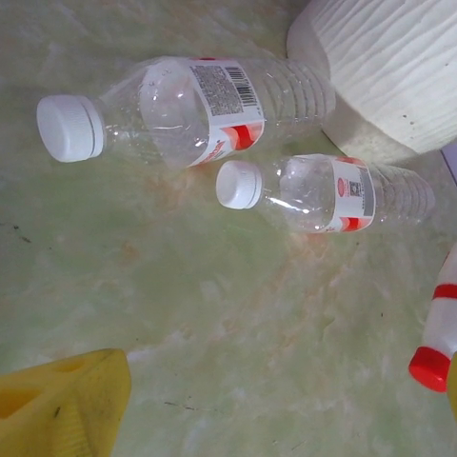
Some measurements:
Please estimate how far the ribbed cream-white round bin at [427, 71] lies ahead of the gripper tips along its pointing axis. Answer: Roughly 26.4 cm
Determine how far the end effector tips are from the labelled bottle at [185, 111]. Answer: Roughly 15.7 cm
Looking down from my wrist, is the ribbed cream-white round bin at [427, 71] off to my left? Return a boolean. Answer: False
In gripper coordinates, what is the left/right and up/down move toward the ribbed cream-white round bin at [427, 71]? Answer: Right 11.2 cm, up 3.6 cm
